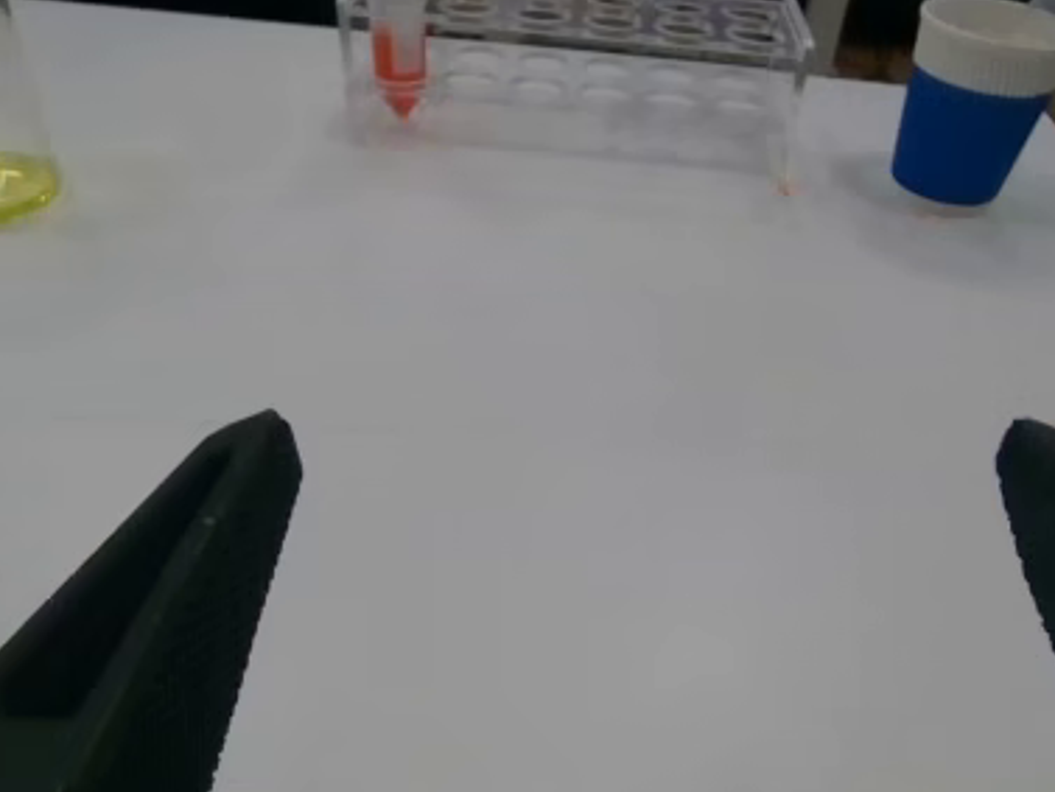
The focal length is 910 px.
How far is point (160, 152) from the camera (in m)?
0.468
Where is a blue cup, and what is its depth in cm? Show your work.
Location: (994, 51)
Opposite edges: (912, 89), (1041, 114)
Size in the image = √((1041 - 912)² + (114 - 89)²) = 131 px
Actual size ≈ 6.3 cm
Distance = focal length · actual size / size in the image = 910 · 6.3 / 131 = 43.8 cm
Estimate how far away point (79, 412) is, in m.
0.322
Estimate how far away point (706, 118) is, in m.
0.497
